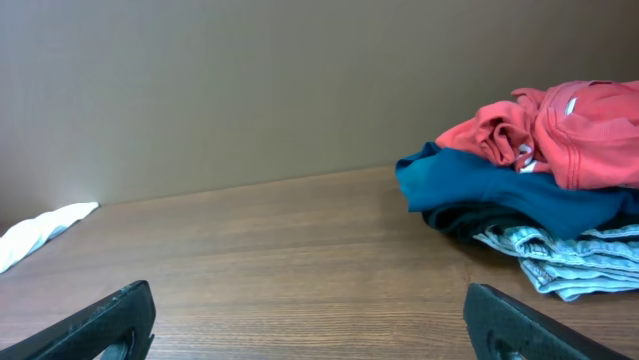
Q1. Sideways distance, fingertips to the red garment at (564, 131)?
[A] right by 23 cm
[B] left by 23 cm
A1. [A]

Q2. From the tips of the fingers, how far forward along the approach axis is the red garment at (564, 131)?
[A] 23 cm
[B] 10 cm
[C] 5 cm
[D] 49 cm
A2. [A]

